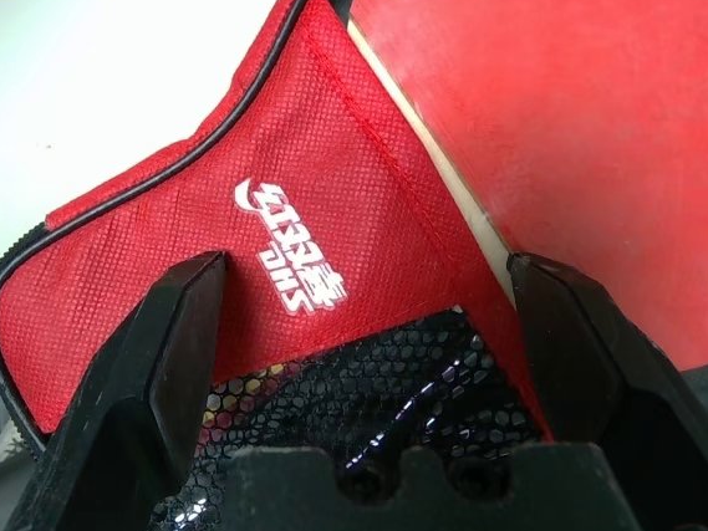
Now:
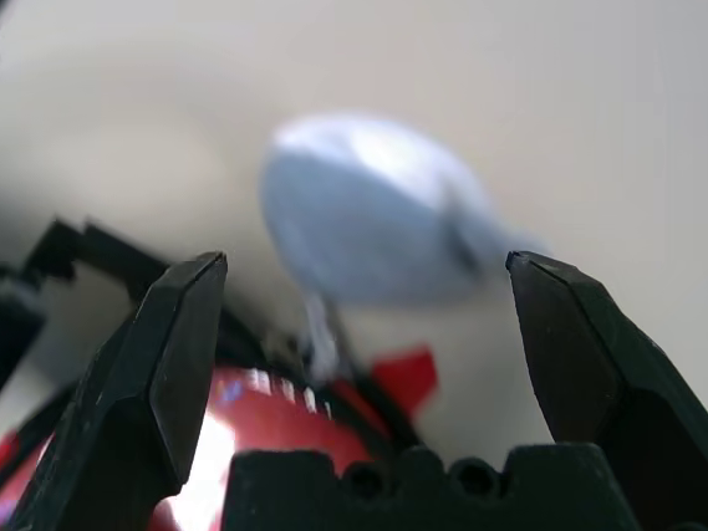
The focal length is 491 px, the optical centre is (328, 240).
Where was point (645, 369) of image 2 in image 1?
on the gripper
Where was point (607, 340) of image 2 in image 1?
on the gripper
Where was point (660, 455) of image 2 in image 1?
on the gripper
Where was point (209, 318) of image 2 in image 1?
on the gripper
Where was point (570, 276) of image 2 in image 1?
on the gripper
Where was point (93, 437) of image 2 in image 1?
on the gripper
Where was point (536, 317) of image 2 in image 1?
on the gripper
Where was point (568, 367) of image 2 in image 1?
on the gripper
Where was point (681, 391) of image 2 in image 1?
on the gripper
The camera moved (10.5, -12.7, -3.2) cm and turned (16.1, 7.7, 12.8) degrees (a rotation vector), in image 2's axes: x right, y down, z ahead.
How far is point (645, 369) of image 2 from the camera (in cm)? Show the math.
Match in image 1: it moves with the camera, so can't triangulate
Depth by eye ≈ 7.8 cm
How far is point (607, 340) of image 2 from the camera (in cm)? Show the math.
Match in image 1: it moves with the camera, so can't triangulate
Depth by eye ≈ 8.4 cm
